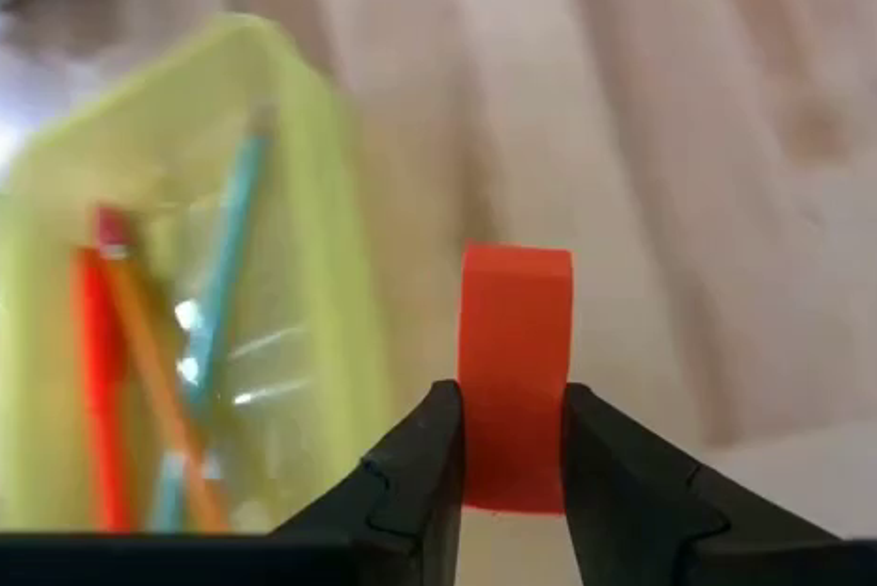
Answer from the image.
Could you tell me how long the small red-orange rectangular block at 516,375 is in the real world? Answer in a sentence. The estimated length of the small red-orange rectangular block at 516,375 is 44 mm.
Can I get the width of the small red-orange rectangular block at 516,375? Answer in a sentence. Side to side, the width of the small red-orange rectangular block at 516,375 is about 17 mm.
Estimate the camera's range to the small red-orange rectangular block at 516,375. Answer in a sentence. The distance between the lens and the small red-orange rectangular block at 516,375 is 100 mm.
